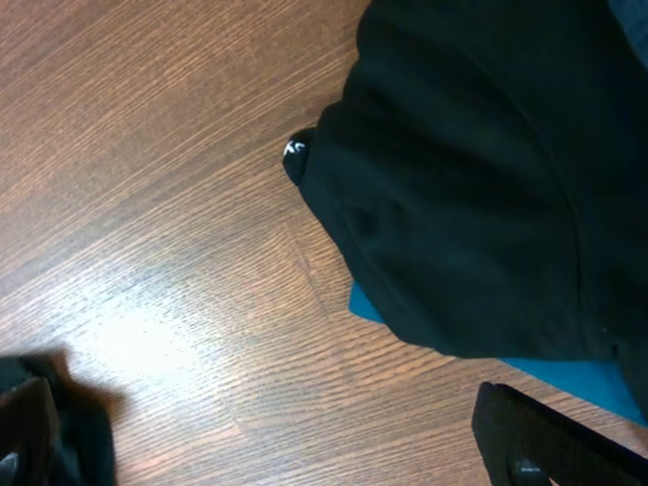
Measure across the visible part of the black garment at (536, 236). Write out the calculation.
Real size ≈ 14.1 cm
Edges: (480, 355), (628, 48)
Apparent size = sqrt((628 - 480)^2 + (355 - 48)^2) = 341 px
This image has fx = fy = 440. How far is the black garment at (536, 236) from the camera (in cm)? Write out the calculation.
Distance from the camera = focal length * real size / apparent size = 440 * 14.1 / 341 = 18.2 cm
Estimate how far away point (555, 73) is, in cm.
18.4
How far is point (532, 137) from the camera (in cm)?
18.6
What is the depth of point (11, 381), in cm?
30.9
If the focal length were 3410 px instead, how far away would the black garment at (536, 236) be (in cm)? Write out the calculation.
Distance from the camera = focal length * real size / apparent size = 3410 * 14.1 / 341 = 141.0 cm
